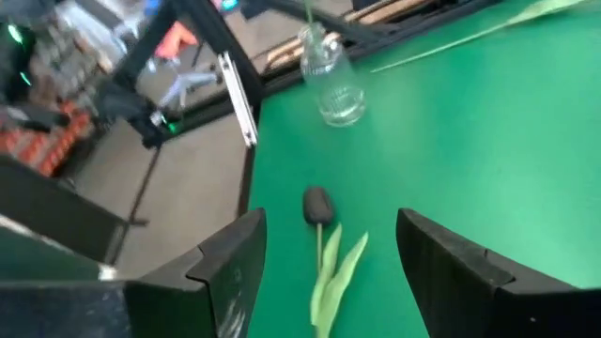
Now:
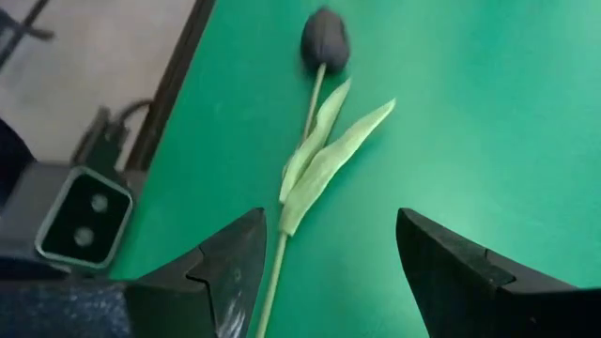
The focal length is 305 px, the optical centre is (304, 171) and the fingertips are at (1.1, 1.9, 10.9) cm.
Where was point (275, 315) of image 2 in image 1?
out of view
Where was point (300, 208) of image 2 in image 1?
[326, 325]
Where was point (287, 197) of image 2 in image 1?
[316, 319]
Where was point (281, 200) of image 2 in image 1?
[312, 322]
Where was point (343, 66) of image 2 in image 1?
[332, 220]
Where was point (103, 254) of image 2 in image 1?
out of view
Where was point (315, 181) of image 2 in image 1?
[330, 303]
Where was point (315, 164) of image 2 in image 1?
[329, 291]
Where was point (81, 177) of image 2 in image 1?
out of view
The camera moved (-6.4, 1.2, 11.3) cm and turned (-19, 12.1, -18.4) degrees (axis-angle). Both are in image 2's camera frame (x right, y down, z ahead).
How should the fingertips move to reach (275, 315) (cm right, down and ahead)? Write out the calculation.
Same point in image 1: out of view, so can't triangulate
Depth ≈ 15.5 cm
Right of the camera = (x - centre x) × depth / focal length = (275 - 304) × 15.5 / 305 = -1.5 cm
Down from the camera = (y - centre y) × depth / focal length = (315 - 171) × 15.5 / 305 = 7.3 cm
Offset = (right, down, depth) - fingertips = (-1.5, 7.3, 15.5) - (1.1, 1.9, 10.9) = (-2.6, 5.4, 4.6) cm
Between the fingers? no
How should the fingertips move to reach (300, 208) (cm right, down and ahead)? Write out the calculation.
Same point in image 1: (326, 325)
Lens distortion: small
Without the rotation = (326, 325) rotated by (19, -12.1, 18.4) degrees = (232, 205)
Shift in x = 232 - 300 = -68 px
Pixels from centre = 232 - 304 = -72 px
Depth = (focal length × move right - pixels from centre × move ahead) / shift = (305 × (-6.4) - (-72) × 11.3) / (-68) = (-1952 - (-813.6)) / (-68) = -1138.4 / (-68) = 16.7 cm
Right of the camera = (x - centre x) × depth / focal length = (300 - 304) × 16.7 / 305 = -0.2 cm
Down from the camera = (y - centre y) × depth / focal length = (208 - 171) × 16.7 / 305 = 2.0 cm
Offset = (right, down, depth) - fingertips = (-0.2, 2.0, 16.7) - (1.1, 1.9, 10.9) = (-1.3, 0.1, 5.8) cm
Between the fingers? no
